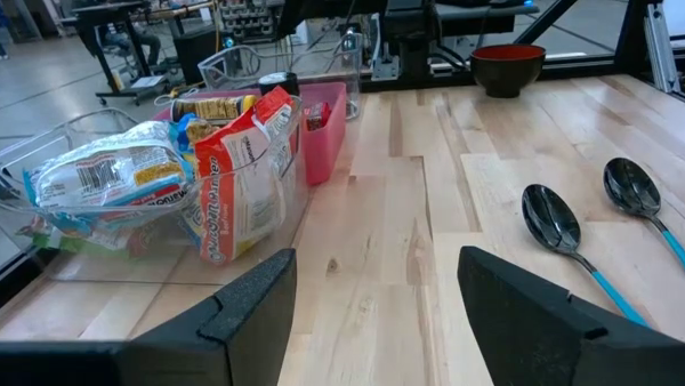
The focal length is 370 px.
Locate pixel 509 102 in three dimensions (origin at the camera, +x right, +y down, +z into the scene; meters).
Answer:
(0.265, -0.144, 0.584)

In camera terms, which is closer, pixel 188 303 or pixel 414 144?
pixel 188 303

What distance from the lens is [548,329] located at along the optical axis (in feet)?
0.216

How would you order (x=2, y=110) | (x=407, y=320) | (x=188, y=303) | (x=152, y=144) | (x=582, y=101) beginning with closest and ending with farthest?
(x=407, y=320) → (x=188, y=303) → (x=152, y=144) → (x=582, y=101) → (x=2, y=110)

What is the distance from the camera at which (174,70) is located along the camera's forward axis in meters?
3.436

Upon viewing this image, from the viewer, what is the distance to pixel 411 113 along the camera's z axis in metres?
0.585

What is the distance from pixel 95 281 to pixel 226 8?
3.640 meters

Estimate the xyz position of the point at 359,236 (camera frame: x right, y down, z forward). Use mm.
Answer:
(15, 40, 336)

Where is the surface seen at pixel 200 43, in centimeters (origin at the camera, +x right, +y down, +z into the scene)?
(-110.4, -115.7, 287.5)

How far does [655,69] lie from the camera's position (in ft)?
1.940

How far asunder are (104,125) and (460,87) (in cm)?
55.7

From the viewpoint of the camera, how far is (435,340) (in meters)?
0.236

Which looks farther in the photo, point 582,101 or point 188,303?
point 582,101

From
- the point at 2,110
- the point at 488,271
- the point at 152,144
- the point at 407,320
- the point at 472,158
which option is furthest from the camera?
the point at 2,110

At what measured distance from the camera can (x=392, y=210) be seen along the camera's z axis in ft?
1.202

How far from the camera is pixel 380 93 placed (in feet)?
2.249

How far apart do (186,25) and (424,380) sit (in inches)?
146.02

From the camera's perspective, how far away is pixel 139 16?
10.066ft

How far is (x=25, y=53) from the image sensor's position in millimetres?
4695

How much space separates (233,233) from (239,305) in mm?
230

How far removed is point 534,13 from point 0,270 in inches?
47.68

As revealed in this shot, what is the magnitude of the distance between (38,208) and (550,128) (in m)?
0.561

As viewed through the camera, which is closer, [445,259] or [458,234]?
[445,259]
